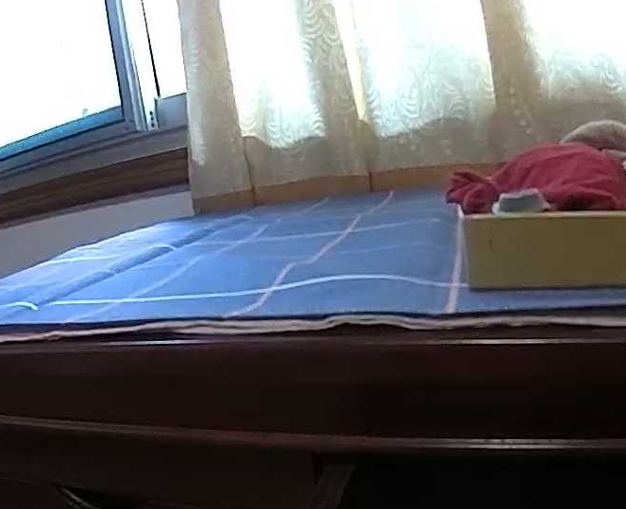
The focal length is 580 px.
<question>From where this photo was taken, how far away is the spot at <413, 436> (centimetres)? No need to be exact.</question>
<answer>About 22 centimetres.</answer>
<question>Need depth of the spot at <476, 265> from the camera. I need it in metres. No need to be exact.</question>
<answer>Close to 0.24 metres.</answer>
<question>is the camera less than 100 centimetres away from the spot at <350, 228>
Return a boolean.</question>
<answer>True</answer>
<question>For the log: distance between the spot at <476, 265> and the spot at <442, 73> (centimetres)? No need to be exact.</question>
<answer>Roughly 55 centimetres in a straight line.</answer>
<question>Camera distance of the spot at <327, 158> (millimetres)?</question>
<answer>About 805 millimetres from the camera.</answer>
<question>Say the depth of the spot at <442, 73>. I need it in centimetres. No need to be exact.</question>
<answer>Estimated at 73 centimetres.</answer>
